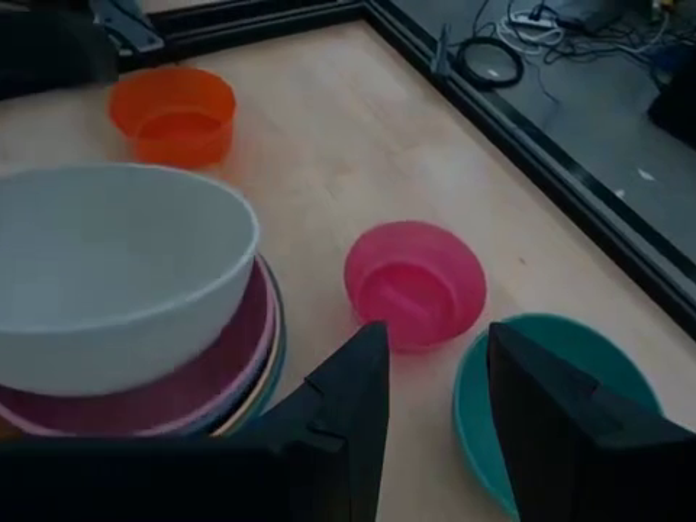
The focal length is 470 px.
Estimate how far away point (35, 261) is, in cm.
24.4
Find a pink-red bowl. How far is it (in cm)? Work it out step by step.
Position in the image: (413, 268)
Edges: (356, 311), (473, 253)
Size in pixels = √((473 − 356)² + (311 − 253)²) = 131 px
Actual size ≈ 11.4 cm
Distance from the camera = focal length × actual size / size in pixels = 470 × 11.4 / 131 = 40.9 cm
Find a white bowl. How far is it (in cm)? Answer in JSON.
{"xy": [84, 297], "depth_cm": 25.1}
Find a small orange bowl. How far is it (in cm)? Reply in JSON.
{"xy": [171, 102], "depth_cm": 50.9}
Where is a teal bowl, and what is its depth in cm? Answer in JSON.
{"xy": [567, 338], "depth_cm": 36.0}
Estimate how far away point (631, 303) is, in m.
0.463
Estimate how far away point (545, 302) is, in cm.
44.9
